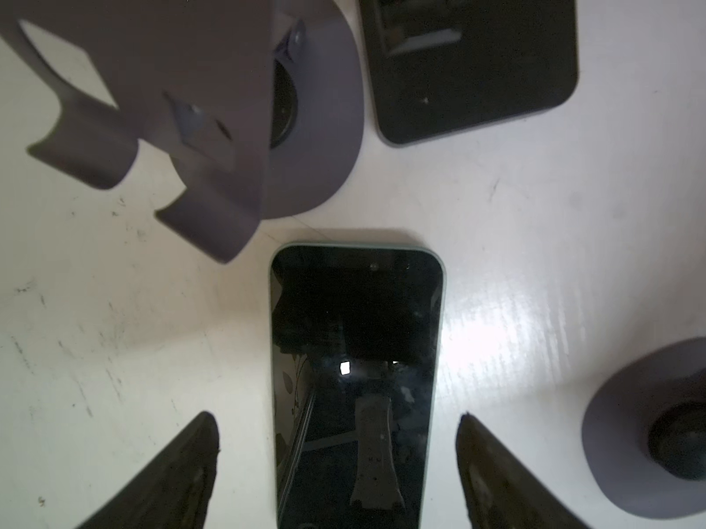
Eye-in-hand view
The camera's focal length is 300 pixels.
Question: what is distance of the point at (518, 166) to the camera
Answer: 4.7 inches

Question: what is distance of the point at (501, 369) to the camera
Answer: 5.4 inches

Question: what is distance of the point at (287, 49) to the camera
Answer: 4.0 inches

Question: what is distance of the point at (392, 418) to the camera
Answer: 5.4 inches

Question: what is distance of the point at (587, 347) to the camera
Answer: 5.3 inches

